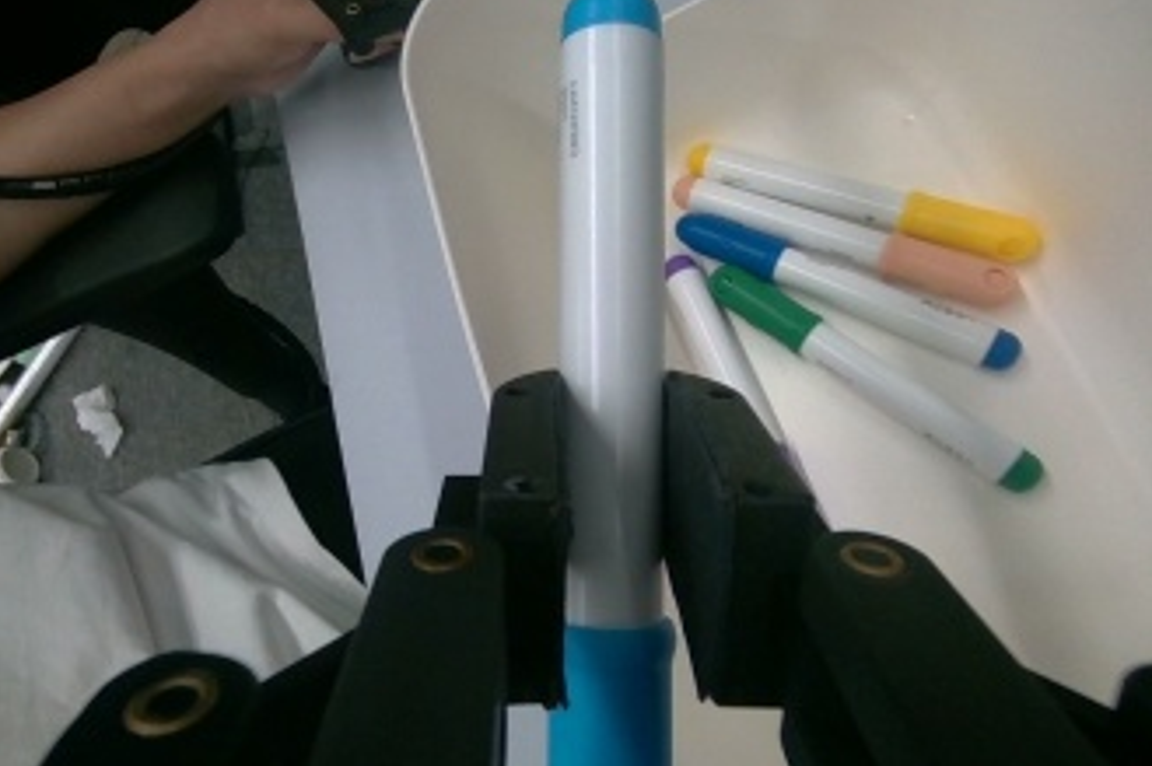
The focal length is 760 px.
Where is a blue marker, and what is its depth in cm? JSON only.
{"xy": [894, 309], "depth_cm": 27.7}
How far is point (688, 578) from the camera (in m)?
0.091
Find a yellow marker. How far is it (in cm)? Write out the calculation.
Location: (992, 232)
Opposite edges: (692, 162), (1039, 245)
Size in pixels = sqrt((1039 - 692)**2 + (245 - 162)**2) = 357 px
Actual size ~ 13.2 cm
Distance from the camera = focal length * actual size / size in pixels = 760 * 13.2 / 357 = 28.1 cm
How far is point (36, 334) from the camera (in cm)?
42.9
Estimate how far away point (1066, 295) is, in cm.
26.7
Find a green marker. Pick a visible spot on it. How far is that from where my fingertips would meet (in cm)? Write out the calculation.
Where the fingertips would meet: at (595, 422), depth ~ 11.2 cm
Green marker: at (908, 403), depth ~ 27.2 cm
Ahead = object depth - fingertip depth = 27.2 - 11.2 = 16.0 cm
Right of the fingertips ~ 12.5 cm
Down from the fingertips ~ 0.3 cm
Total distance = sqrt(ahead**2 + right**2 + down**2) = sqrt(16.0**2 + 12.5**2 + 0.3**2) = 20.3 cm
